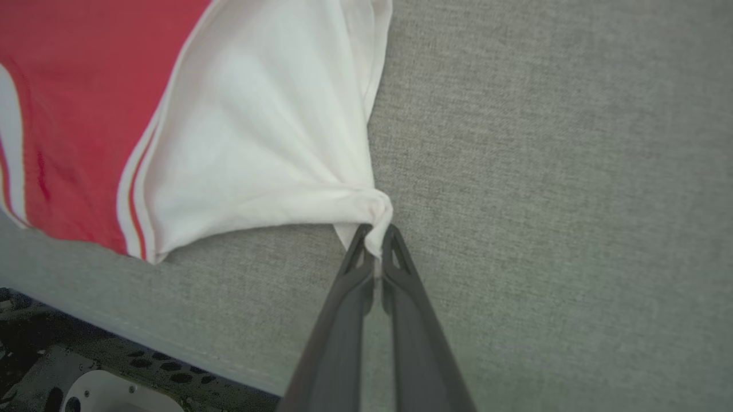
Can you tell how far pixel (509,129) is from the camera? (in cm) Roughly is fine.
12 centimetres.
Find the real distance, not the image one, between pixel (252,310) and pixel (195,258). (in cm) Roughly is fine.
4 centimetres.
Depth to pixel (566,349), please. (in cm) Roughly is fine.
11 centimetres.
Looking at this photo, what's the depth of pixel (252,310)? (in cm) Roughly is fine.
13 centimetres.
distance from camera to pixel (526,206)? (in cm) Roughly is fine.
12 centimetres.
